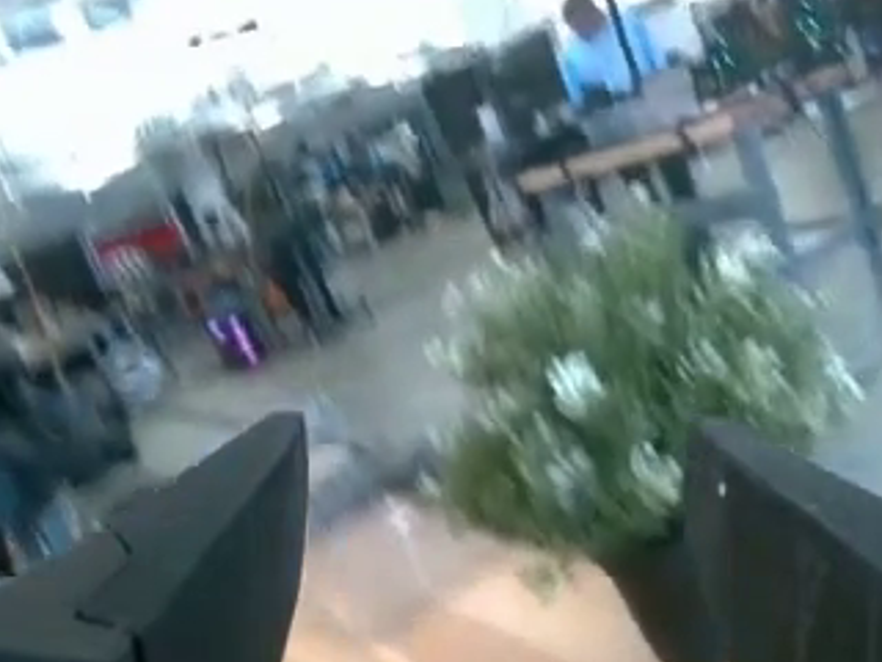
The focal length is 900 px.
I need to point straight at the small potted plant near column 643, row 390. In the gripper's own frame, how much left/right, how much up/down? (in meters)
0.083 to the right, 0.101 down

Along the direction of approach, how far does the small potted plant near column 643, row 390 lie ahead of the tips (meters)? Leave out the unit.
0.244

